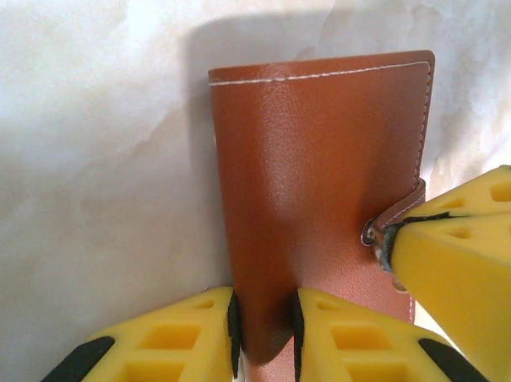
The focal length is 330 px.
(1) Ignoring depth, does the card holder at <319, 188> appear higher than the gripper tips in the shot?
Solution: Yes
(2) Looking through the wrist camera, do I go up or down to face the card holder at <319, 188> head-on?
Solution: Up
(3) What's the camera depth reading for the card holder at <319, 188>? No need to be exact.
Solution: 8 centimetres
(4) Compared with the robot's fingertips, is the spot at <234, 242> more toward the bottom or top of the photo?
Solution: Top
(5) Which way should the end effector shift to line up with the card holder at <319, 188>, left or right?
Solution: Right
